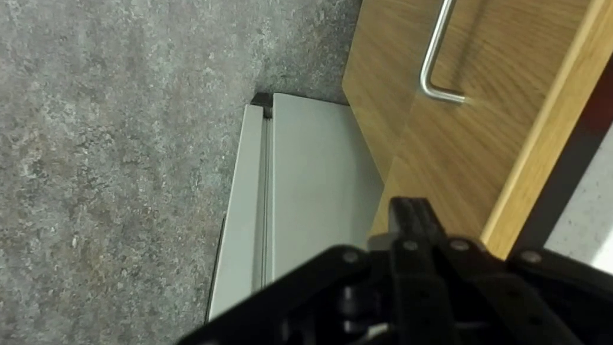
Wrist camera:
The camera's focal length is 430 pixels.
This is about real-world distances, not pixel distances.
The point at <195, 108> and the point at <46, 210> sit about 51 centimetres from each other.
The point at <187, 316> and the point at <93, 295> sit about 28 centimetres from each other.
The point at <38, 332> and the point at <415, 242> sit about 161 centimetres from each other.
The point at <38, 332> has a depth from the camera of 140 centimetres.
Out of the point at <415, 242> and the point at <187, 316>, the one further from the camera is the point at <187, 316>.
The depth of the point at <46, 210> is 120 centimetres.
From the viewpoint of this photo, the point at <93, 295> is 132 centimetres away.
